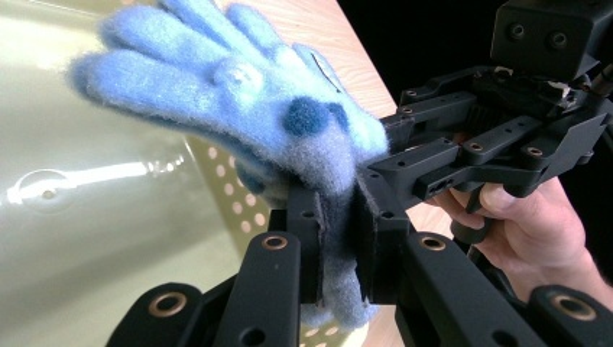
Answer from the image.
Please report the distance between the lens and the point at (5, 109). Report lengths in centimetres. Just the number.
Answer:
17.2
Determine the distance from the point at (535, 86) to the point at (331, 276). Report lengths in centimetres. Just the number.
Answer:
14.6
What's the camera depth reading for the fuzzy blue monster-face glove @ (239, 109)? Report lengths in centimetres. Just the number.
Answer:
8.5
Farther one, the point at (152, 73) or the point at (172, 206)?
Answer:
point at (172, 206)
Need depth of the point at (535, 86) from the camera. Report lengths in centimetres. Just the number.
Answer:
15.6
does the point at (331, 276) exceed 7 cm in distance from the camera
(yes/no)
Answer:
yes
